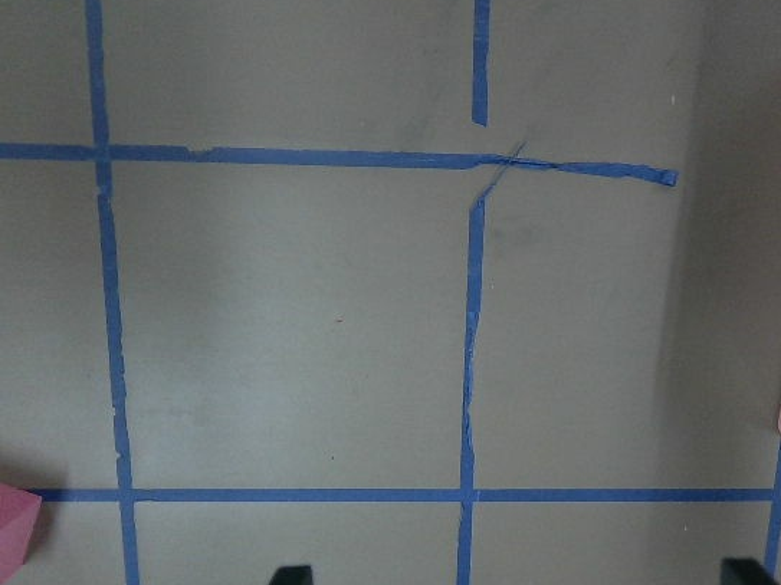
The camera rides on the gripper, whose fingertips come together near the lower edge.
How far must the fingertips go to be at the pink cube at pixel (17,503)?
43.1 centimetres.
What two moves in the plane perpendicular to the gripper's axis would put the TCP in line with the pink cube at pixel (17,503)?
Left 31.6 centimetres; down 8.5 centimetres.
